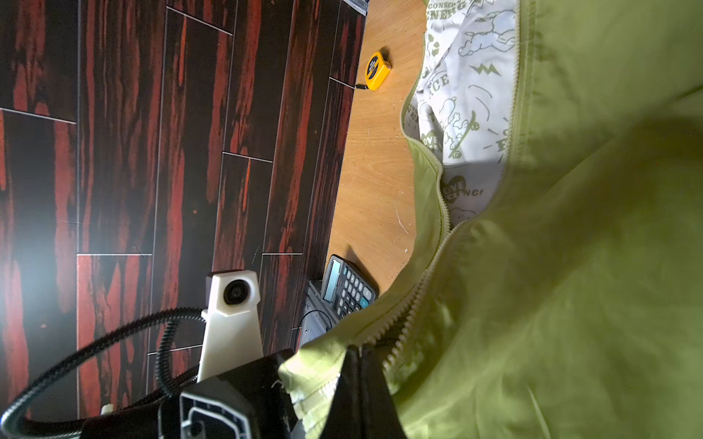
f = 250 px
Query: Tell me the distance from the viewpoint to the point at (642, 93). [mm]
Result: 180 mm
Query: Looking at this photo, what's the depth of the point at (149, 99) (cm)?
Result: 47.2 cm
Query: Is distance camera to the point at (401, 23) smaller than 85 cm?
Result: yes
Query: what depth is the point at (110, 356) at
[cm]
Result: 52.8 cm
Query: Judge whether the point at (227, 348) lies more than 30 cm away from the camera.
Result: no
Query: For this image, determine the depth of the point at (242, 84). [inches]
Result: 21.5 in
